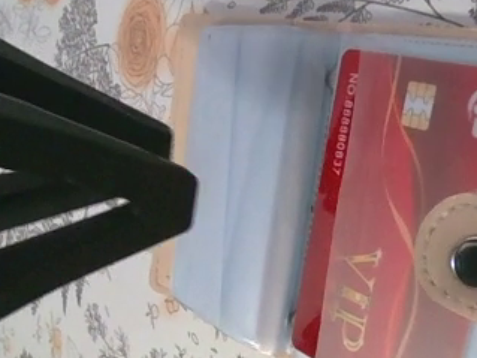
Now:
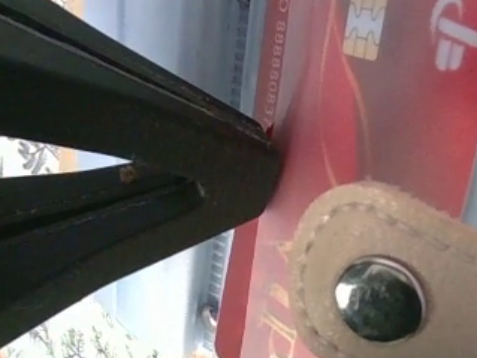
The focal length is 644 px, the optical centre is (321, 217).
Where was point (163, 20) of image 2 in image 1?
[273, 100]
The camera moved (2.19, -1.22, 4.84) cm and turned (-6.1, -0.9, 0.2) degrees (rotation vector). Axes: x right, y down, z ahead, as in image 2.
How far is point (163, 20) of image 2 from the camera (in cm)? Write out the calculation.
In image 1: (273, 100)
Lens distortion: small
Without the rotation = (273, 100) rotated by (6.1, 0.9, -0.2) degrees = (282, 28)
Parallax in x = 282 − 163 = 119 px
Pixels from centre = 282 − 321 = -39 px
Depth = (focal length × move right − pixels from centre × move ahead) ÷ parallax = (644 × 2.19 − (-39) × 4.84) ÷ 119 = (1410.36 − (-188.76)) ÷ 119 = 1599.12 ÷ 119 = 13.4 cm
